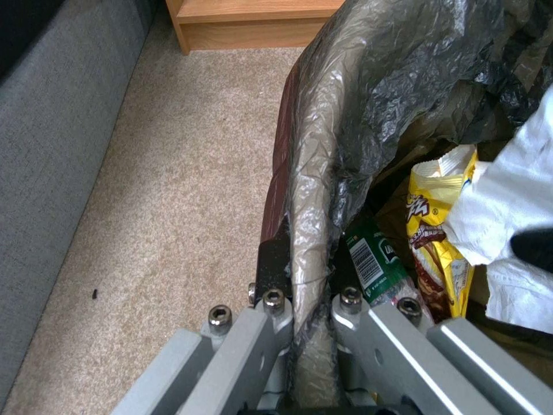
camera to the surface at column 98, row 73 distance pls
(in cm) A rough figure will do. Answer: 53 centimeters
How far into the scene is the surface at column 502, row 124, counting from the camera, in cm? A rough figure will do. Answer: 21 centimeters
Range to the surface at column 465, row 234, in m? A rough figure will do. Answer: 0.21 meters
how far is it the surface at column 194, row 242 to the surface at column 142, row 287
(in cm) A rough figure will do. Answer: 9 centimeters
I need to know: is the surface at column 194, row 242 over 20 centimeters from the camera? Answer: yes
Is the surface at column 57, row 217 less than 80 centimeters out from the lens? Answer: yes
